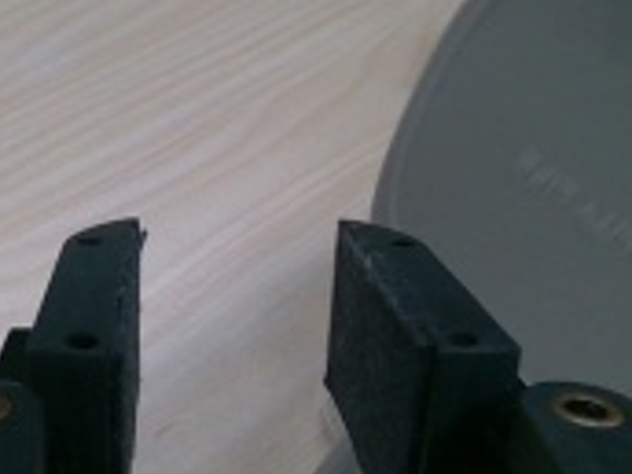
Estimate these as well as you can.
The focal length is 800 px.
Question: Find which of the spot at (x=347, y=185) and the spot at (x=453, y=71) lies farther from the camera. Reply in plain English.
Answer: It's the spot at (x=347, y=185).

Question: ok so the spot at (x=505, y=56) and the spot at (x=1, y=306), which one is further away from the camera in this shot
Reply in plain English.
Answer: The spot at (x=1, y=306), by depth.

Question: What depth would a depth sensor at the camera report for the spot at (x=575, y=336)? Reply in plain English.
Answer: Looks like 13.5 cm.

